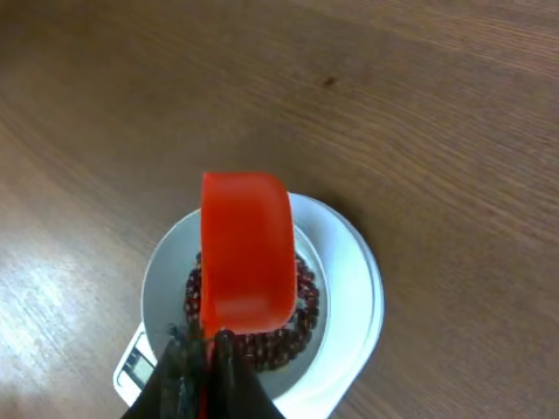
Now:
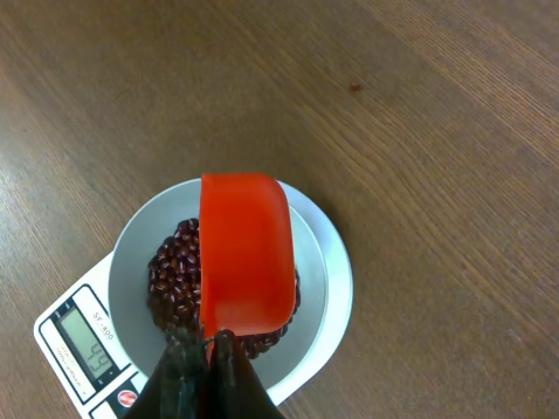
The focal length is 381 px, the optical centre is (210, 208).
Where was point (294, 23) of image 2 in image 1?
[258, 48]
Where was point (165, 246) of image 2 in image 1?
[191, 278]
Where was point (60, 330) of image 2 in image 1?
[133, 378]
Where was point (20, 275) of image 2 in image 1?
[95, 339]
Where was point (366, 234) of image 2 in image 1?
[380, 212]
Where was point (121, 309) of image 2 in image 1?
[161, 344]
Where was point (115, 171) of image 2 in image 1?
[146, 228]
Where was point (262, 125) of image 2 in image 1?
[256, 146]
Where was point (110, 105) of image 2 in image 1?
[129, 174]
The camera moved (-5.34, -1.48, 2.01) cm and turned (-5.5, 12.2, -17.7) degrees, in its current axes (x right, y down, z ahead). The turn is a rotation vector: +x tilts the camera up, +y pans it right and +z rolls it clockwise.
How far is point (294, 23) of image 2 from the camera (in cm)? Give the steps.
Match in image 1: (258, 48)
Lens distortion: small
Without the rotation = (258, 48) rotated by (5.5, -12.2, 17.7) degrees = (231, 18)
Parallax in x = 231 - 294 = -63 px
Pixels from centre = 231 - 210 = 21 px
Depth = (focal length × move right - pixels from centre × move ahead) / parallax = (381 × (-5.34) - 21 × 2.01) / (-63) = (-2034.54 - 42.21) / (-63) = -2076.75 / (-63) = 33.0 cm
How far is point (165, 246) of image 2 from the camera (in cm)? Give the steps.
Match in image 1: (191, 278)
Lens distortion: small
Without the rotation = (191, 278) rotated by (5.5, -12.2, 17.7) degrees = (94, 221)
Parallax in x = 94 - 165 = -71 px
Pixels from centre = 94 - 210 = -116 px
Depth = (focal length × move right - pixels from centre × move ahead) / parallax = (381 × (-5.34) - (-116) × 2.01) / (-71) = (-2034.54 - (-233.16)) / (-71) = -1801.38 / (-71) = 25.4 cm
